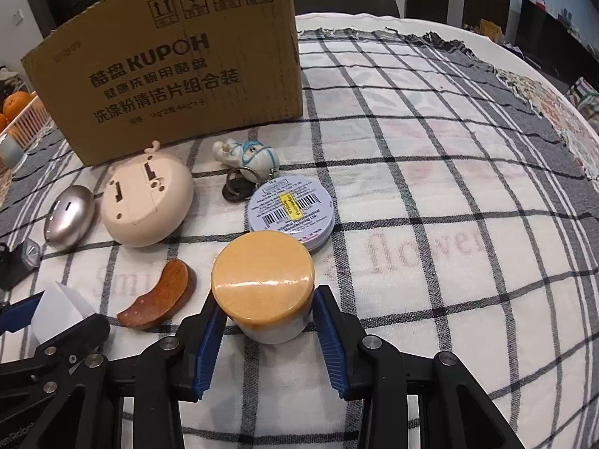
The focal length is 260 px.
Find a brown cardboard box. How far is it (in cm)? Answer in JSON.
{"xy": [192, 51], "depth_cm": 15.0}
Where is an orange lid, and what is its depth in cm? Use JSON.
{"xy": [263, 273], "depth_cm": 9.6}
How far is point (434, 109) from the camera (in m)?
0.212
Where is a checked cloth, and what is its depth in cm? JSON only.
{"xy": [466, 242], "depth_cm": 13.5}
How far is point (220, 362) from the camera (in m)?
0.122
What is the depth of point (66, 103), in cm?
16.1
